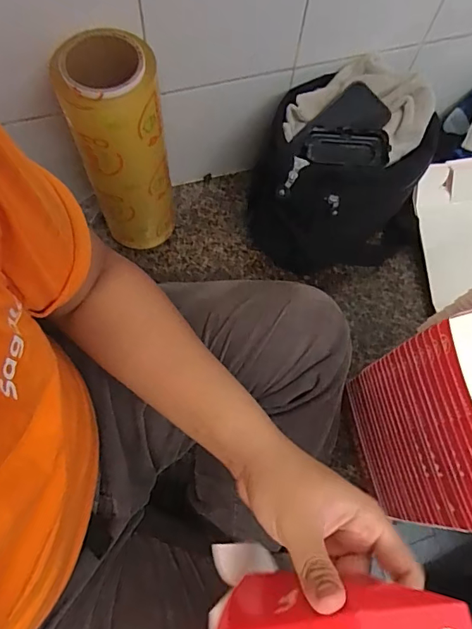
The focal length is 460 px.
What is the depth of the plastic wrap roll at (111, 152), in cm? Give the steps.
Endpoints: (95, 29), (133, 248)
Physical size ≈ 29.4 cm
Size in the image = sqrt((133 - 95)^2 + (248 - 29)^2) = 222 px
Distance from the camera = focal length * physical size / size in the image = 460 * 29.4 / 222 = 60.9 cm
